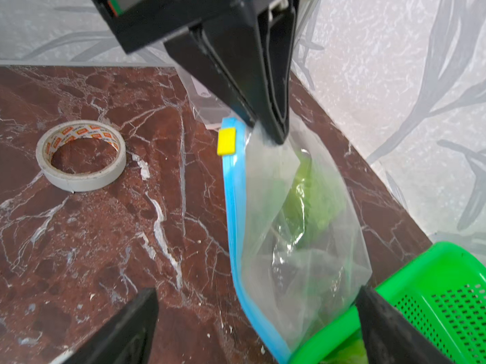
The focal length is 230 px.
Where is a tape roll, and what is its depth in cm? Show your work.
Position in the image: (76, 129)
Endpoints: (74, 120), (88, 190)
Apparent size = sqrt((88 - 74)^2 + (190 - 120)^2) = 71 px
Actual size ≈ 9.5 cm
Distance = focal length * actual size / apparent size = 230 * 9.5 / 71 = 30.8 cm
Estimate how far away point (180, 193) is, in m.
0.333
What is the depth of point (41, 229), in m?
0.251
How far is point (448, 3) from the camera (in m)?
0.411
